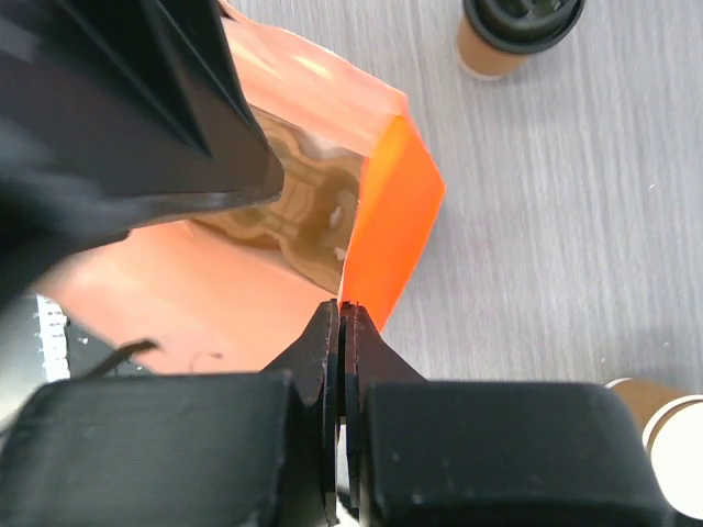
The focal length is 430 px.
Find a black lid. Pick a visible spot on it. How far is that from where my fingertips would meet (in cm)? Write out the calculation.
Where the fingertips would meet: at (345, 315), depth ≈ 14.9 cm
Black lid: at (516, 26), depth ≈ 30.5 cm
Ahead = object depth - fingertip depth = 30.5 - 14.9 = 15.6 cm
Right of the fingertips ≈ 12.0 cm
Down from the fingertips ≈ -18.7 cm
Straight-line distance = √(ahead² + right² + down²) = √(15.6² + 12.0² + (-18.7)²) = 27.1 cm
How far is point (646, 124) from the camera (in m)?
0.409
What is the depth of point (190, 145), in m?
0.088
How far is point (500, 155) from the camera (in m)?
0.411
